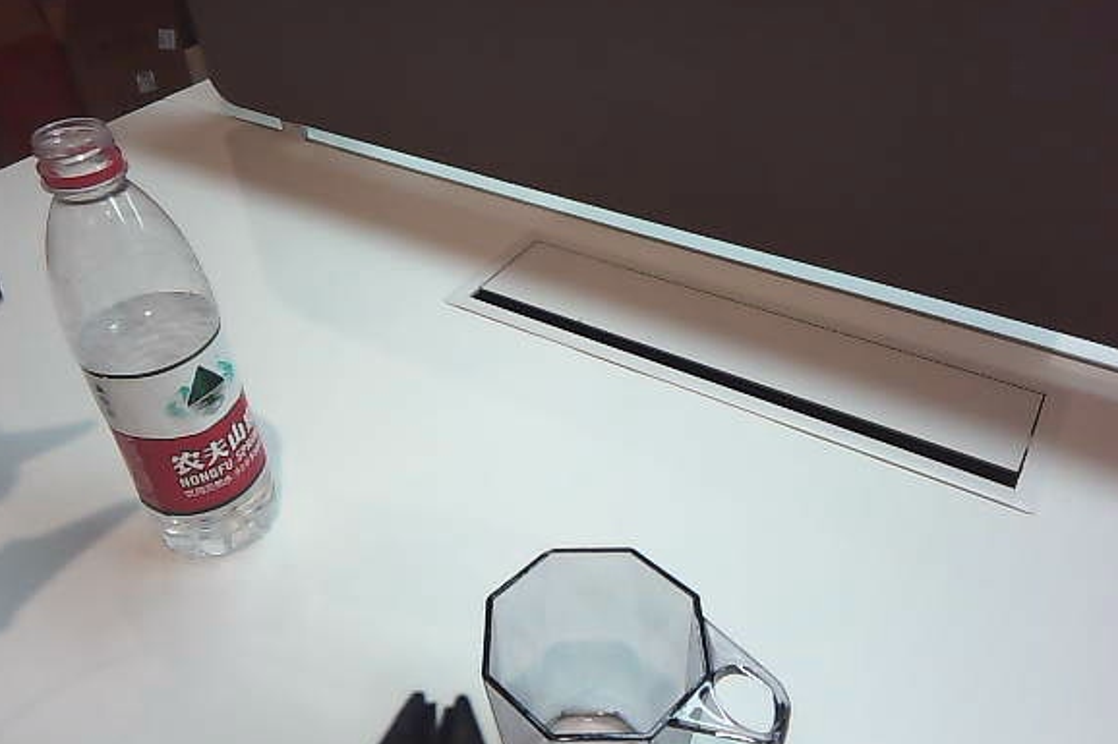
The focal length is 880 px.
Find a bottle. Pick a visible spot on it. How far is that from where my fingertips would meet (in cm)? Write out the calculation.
Where the fingertips would meet: pixel (443, 733), depth ≈ 9.6 cm
Bottle: pixel (134, 298), depth ≈ 37.1 cm
Ahead = object depth − fingertip depth = 37.1 − 9.6 = 27.5 cm
Right of the fingertips ≈ -15.5 cm
Down from the fingertips ≈ -7.6 cm
Straight-line distance = √(ahead² + right² + down²) = √(27.5² + (-15.5)² + (-7.6)²) = 32.5 cm
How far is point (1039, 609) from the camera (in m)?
0.430
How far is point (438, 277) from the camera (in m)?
0.677
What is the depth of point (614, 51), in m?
0.614
